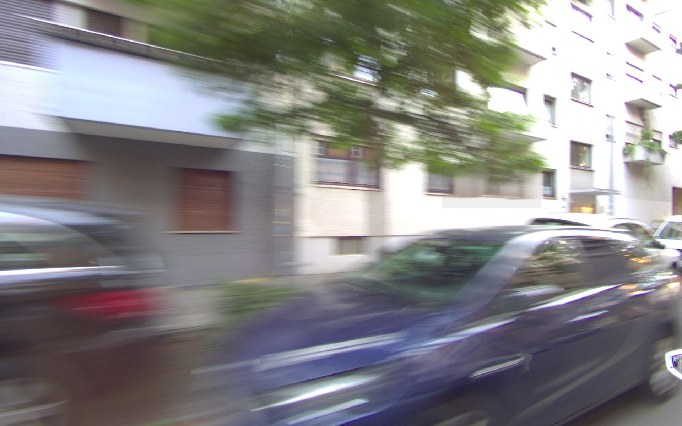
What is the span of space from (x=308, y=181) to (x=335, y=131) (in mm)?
1811

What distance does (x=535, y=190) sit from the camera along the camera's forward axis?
1340 centimetres

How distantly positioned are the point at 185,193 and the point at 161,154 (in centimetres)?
85

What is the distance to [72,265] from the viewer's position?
7.58ft

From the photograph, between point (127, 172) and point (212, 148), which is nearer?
point (127, 172)

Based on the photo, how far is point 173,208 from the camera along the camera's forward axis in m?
7.12

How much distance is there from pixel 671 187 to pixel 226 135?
92.8 ft

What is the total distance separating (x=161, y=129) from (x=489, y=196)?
33.6 feet

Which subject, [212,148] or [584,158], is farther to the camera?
[584,158]

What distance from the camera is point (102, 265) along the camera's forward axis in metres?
2.43

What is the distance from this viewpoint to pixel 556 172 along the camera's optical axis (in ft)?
46.4

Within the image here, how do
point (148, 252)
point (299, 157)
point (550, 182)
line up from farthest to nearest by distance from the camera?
point (550, 182) → point (299, 157) → point (148, 252)

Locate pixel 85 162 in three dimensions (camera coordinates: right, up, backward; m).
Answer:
(-4.70, 0.93, -6.37)

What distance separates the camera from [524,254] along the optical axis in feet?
7.92

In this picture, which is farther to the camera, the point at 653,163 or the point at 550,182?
the point at 653,163

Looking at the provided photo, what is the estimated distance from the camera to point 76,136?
622cm

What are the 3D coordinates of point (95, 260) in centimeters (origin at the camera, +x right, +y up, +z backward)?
(-169, -29, -237)

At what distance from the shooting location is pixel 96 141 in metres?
6.41

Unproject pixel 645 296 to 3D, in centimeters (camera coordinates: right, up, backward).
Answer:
(259, -66, -300)

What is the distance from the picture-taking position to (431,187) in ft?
35.5

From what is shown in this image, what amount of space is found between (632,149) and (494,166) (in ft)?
51.3

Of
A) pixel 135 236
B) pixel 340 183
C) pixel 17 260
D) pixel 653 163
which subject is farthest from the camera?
pixel 653 163

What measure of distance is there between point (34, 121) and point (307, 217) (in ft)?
17.4
